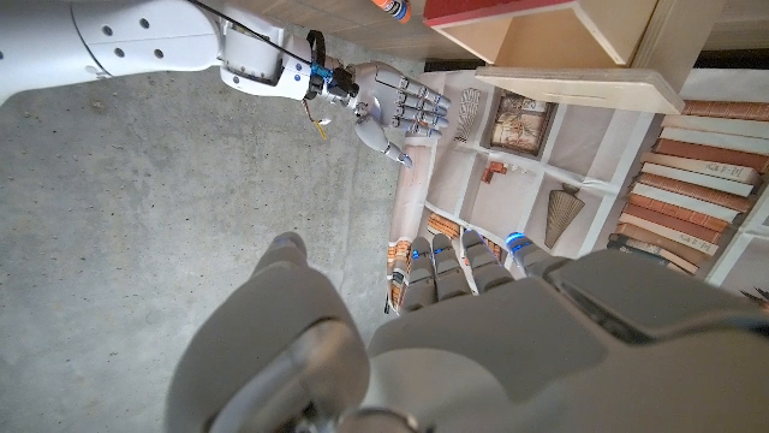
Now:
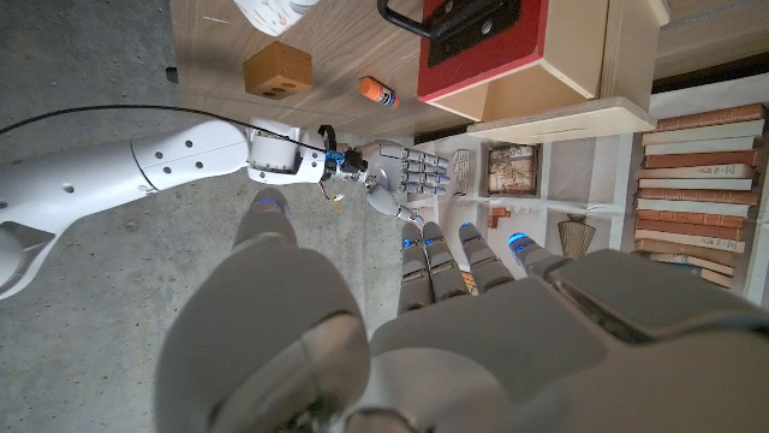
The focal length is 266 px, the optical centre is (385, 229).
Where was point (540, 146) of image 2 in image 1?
[555, 104]
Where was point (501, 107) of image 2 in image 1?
[519, 52]
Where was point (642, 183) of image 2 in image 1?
[645, 167]
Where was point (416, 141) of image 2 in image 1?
[426, 68]
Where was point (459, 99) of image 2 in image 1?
[472, 31]
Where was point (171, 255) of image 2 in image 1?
[145, 148]
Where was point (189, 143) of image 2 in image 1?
[145, 23]
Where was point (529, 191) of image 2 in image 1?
[531, 151]
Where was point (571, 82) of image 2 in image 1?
[603, 40]
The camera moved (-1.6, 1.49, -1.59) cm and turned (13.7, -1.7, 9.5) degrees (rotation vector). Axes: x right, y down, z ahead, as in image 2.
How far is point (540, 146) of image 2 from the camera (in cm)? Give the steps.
Match in image 1: (555, 104)
Lens distortion: small, but non-square pixels can throw off triangulation
Depth ≈ 63.4 cm
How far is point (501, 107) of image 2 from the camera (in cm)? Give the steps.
Match in image 1: (519, 52)
Lens distortion: small, but non-square pixels can throw off triangulation
Depth ≈ 28.9 cm
